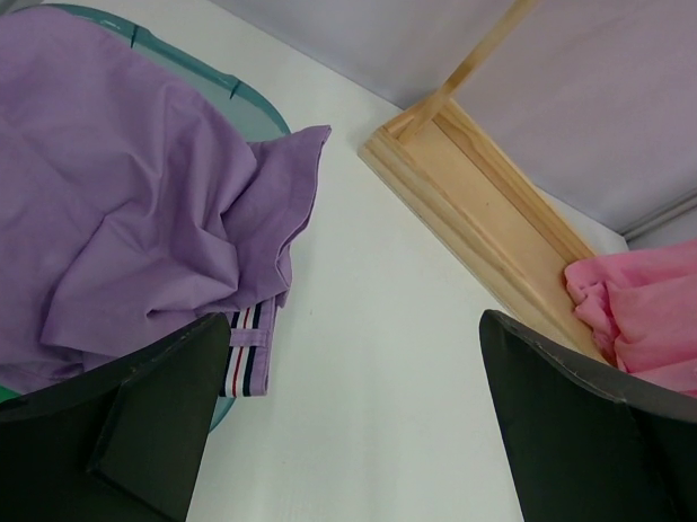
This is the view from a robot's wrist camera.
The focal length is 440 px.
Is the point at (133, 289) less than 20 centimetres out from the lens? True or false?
false
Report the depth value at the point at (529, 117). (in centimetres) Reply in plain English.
The point at (529, 117) lies at roughly 79.0 centimetres from the camera.
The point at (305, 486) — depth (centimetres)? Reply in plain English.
The point at (305, 486) is at a depth of 37.1 centimetres.
